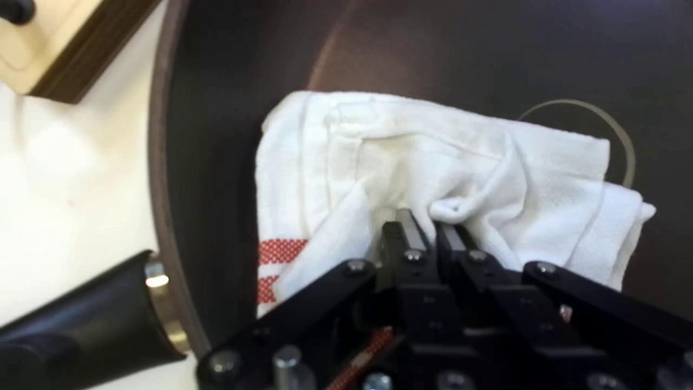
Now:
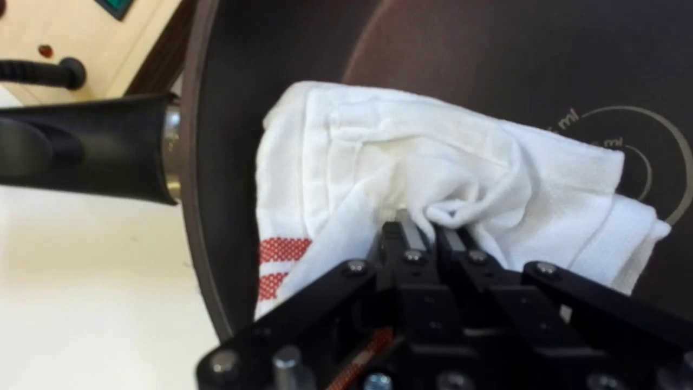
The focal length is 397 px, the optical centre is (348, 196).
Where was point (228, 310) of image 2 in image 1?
[182, 250]
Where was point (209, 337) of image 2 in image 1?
hidden
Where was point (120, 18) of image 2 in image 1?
out of view
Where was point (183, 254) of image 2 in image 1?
[128, 221]
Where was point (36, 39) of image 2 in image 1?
out of view
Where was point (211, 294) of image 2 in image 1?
[164, 230]
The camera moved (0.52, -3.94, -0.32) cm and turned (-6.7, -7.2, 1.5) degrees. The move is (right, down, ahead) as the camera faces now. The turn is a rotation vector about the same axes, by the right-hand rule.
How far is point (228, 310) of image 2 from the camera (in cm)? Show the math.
In image 1: (182, 250)
Lens distortion: small
Without the rotation = (182, 250) rotated by (6.7, 7.2, -1.5) degrees = (240, 205)
Parallax in y = 205 - 310 = -105 px
Pixels from centre = 205 - 196 = 9 px
Depth = (focal length · move down - pixels from centre · move ahead) / parallax = (397 · (-3.94) - 9 · (-0.32)) / (-105) = (-1564.18 - (-2.88)) / (-105) = -1561.3 / (-105) = 14.9 cm
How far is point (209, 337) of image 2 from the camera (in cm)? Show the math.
In image 1: hidden, so can't triangulate
Depth ≈ 21.8 cm
